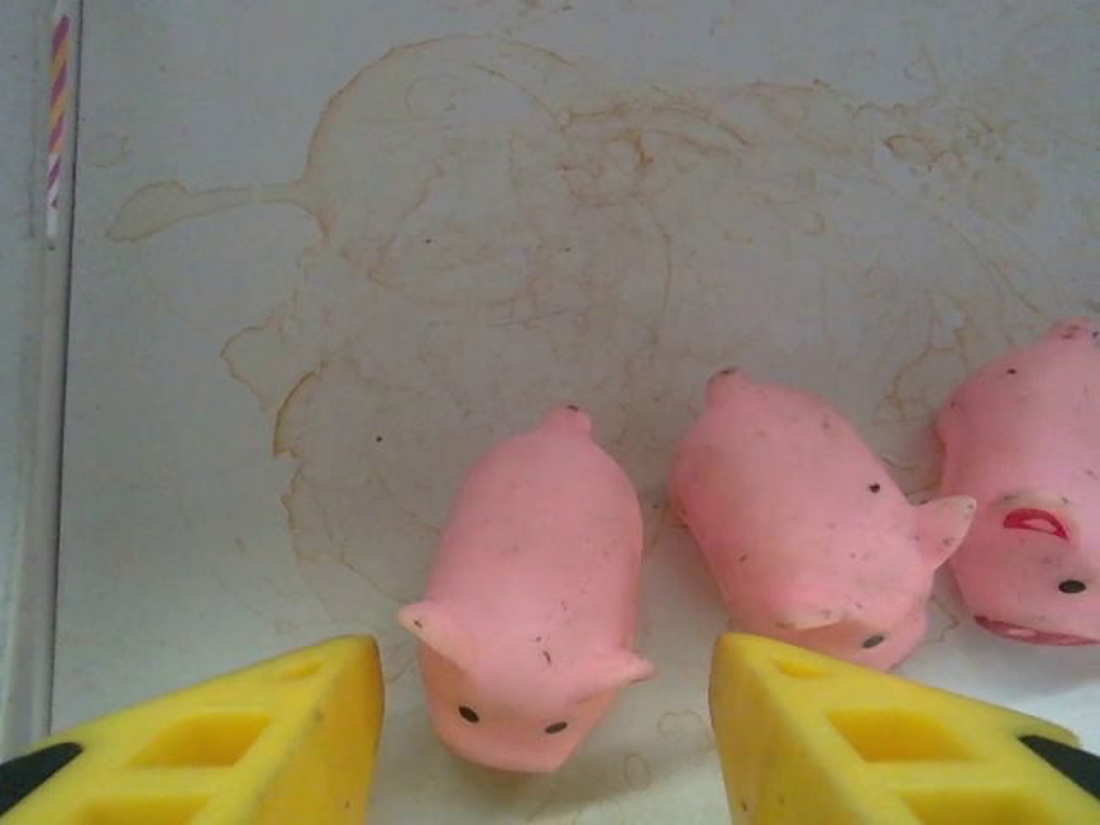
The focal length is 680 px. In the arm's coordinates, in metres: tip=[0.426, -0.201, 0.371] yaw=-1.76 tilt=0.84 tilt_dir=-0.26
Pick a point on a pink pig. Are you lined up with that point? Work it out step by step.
Pink pig: pixel (1018, 428)
Going straight down, the gripper lands at: (545, 670)
Offset right in the image ≈ 0.070 m
Offset up in the image ≈ 0.033 m
Image right, in the arm's axes = (cos(yaw), sin(yaw)) = (cos(-1.76), sin(-1.76)) = (-0.188, -0.982)
Image up, in the arm's axes = (-sin(yaw), cos(yaw)) = (0.982, -0.188)
Move = offset right * image right + offset up * image up = 0.070 * (-0.188, -0.982) + 0.033 * (0.982, -0.188) = (0.019, -0.075) m
Target = tip + move = (0.426, -0.201) + (0.019, -0.075) = (0.445, -0.276) m
Distance to move = sqrt(0.019^2 + (-0.075)^2) = 0.077 m
Lined up (within 0.02 m)? 0.077 >= 0.02, so no
